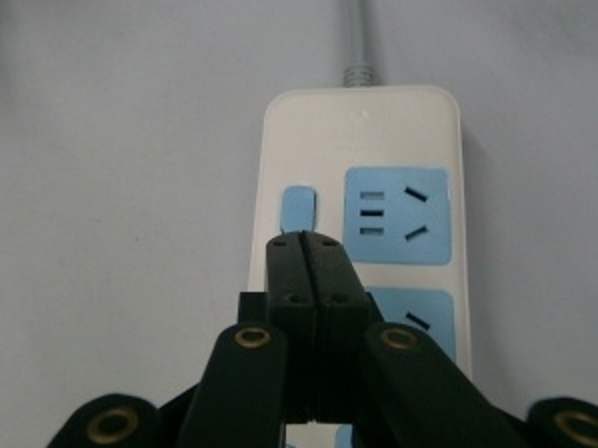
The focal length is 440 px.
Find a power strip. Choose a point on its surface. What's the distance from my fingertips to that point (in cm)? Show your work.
Where the fingertips would meet: pixel (289, 259), depth ≈ 11.2 cm
Power strip: pixel (361, 169), depth ≈ 15.1 cm
Forward = object depth − fingertip depth = 15.1 − 11.2 = 3.9 cm
Right of the fingertips ≈ 2.8 cm
Down from the fingertips ≈ -2.9 cm
Total distance = √(forward² + right² + down²) = √(3.9² + 2.8² + (-2.9)²) = 5.6 cm
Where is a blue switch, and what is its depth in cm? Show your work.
Location: (299, 197)
Edges: (283, 210), (315, 210)
Apparent span = 315 − 283 = 32 px
True span ≈ 1.1 cm
Depth = focal length × true span ÷ apparent span = 440 × 1.1 ÷ 32 = 15.1 cm
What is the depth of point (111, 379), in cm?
17.9
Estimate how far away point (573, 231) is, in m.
0.16
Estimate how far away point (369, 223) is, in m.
0.14
